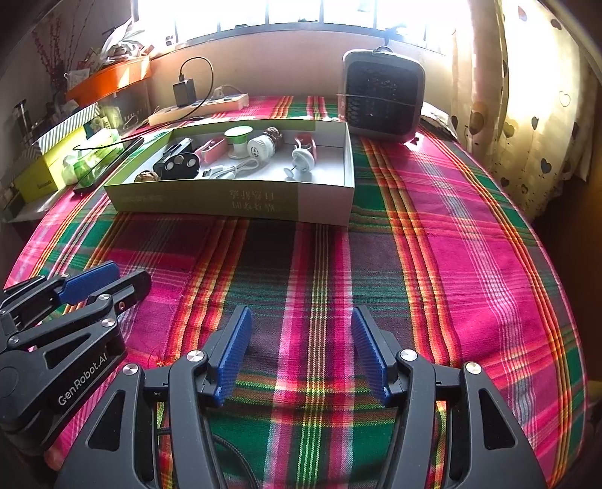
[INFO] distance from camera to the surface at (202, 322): 0.12 m
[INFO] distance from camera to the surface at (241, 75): 0.48 m
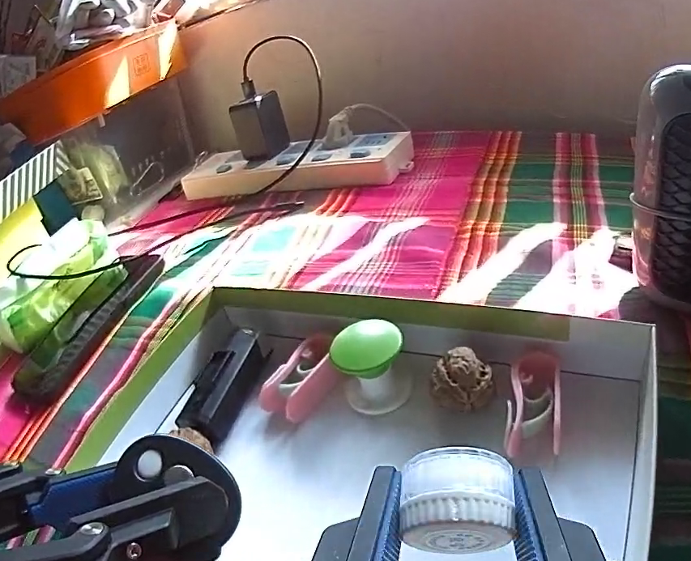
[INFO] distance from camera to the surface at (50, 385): 0.31 m
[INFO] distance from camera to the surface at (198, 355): 0.28 m
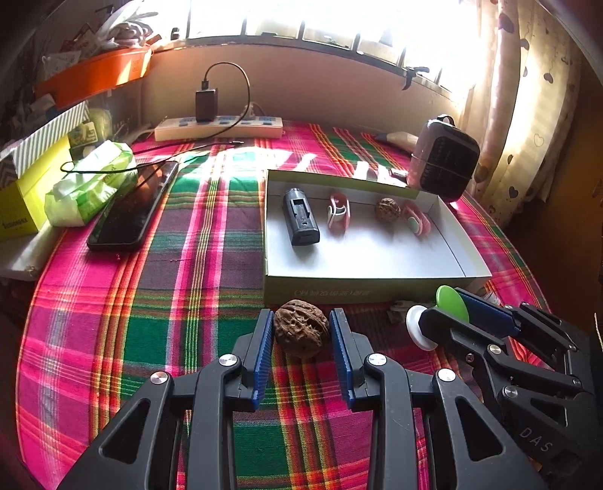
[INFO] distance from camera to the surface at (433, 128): 0.27 m
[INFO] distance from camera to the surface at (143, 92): 0.36 m
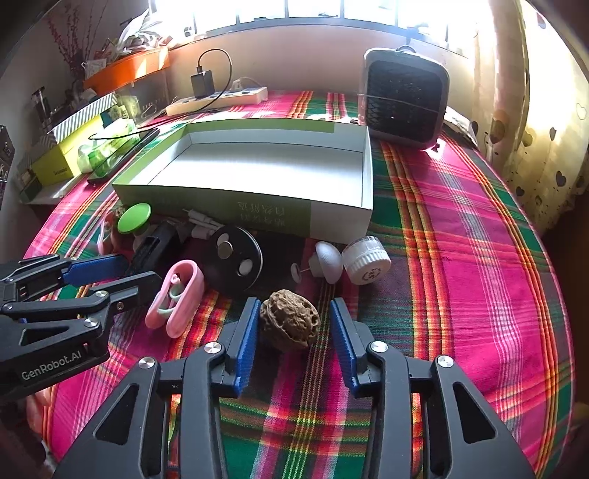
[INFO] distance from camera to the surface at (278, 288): 0.14 m
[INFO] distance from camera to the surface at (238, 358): 0.07 m
